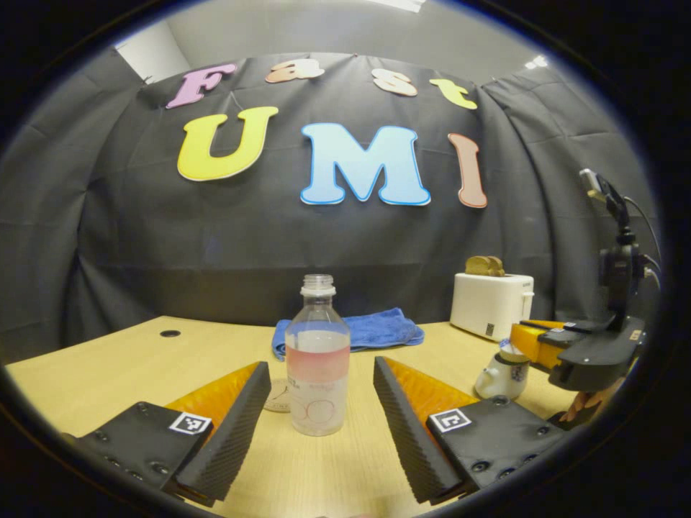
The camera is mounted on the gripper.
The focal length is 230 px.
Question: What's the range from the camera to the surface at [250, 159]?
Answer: 51.3 cm

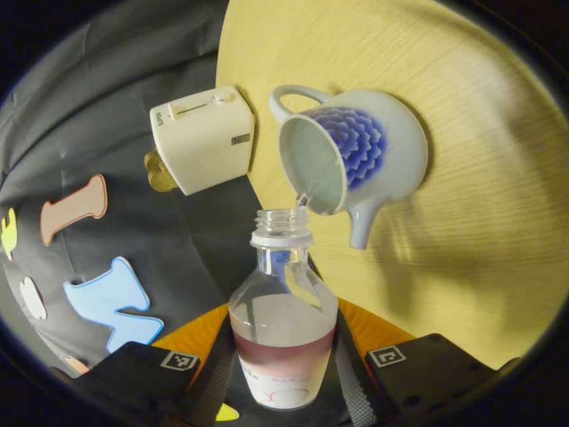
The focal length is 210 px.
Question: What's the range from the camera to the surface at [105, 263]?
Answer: 33.3 cm

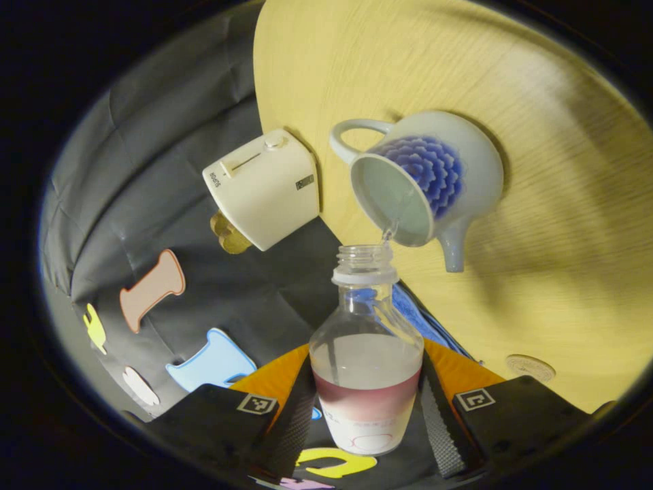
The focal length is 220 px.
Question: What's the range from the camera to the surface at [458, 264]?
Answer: 11.0 cm

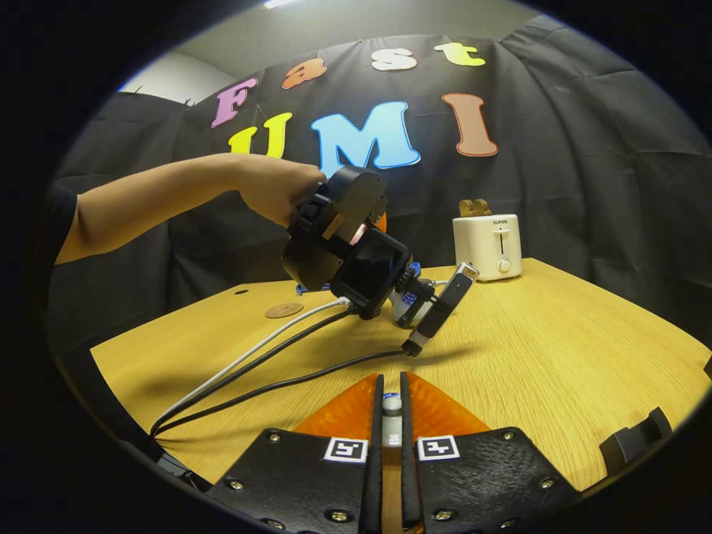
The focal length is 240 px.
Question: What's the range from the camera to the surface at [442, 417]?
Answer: 8.0 cm

